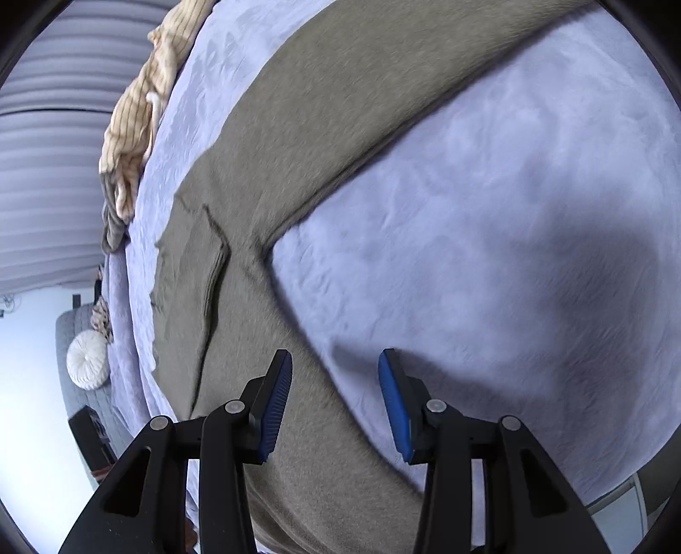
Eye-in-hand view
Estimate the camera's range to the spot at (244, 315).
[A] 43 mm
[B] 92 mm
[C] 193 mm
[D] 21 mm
C
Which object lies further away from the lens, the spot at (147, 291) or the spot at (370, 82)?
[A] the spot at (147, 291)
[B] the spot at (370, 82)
A
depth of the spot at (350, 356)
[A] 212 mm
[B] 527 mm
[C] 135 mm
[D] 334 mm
C
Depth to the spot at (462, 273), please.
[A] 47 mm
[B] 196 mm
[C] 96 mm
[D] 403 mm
C
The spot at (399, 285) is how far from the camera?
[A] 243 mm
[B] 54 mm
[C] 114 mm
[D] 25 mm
C
